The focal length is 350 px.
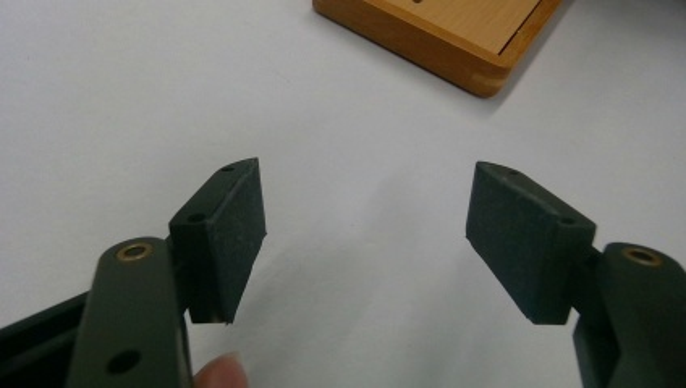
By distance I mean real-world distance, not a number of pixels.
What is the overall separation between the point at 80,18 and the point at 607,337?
25.6 cm

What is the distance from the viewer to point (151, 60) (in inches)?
6.92

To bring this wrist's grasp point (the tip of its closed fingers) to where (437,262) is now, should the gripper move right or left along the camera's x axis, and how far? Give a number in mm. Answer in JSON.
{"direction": "right", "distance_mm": 31}

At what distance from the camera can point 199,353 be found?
109 millimetres

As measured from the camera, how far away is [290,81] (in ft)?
0.580

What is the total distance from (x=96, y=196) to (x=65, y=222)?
1.3cm

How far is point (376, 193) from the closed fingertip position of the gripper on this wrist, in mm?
40

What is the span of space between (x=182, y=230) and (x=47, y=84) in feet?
0.491

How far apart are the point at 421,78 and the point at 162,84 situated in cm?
13.0

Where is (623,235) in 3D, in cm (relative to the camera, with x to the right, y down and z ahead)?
(11.7, 1.7, 14.6)

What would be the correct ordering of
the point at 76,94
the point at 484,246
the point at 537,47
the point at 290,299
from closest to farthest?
the point at 484,246, the point at 290,299, the point at 76,94, the point at 537,47

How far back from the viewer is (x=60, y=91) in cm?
16.0

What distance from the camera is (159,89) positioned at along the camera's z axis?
166 mm

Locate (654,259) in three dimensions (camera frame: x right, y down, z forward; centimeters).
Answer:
(6.0, 1.3, 6.8)

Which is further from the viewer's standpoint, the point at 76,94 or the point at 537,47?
the point at 537,47

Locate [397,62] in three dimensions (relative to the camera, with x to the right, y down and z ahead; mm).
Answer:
(30, -73, 192)

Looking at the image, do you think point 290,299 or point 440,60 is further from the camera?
point 440,60

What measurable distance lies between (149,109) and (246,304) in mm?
103

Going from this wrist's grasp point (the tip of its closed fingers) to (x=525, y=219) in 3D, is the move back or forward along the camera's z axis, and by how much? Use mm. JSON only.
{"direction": "back", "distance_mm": 25}

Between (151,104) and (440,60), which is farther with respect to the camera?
(440,60)

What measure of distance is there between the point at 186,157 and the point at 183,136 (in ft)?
0.040

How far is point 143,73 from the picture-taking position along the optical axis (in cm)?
17.1

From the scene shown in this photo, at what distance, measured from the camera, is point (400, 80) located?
185 mm

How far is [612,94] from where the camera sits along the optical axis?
193mm

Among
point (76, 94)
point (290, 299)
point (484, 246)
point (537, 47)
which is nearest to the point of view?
point (484, 246)

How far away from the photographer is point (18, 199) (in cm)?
13.0

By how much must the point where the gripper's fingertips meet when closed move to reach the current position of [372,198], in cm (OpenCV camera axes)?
(0.8, 0.6, 3.7)
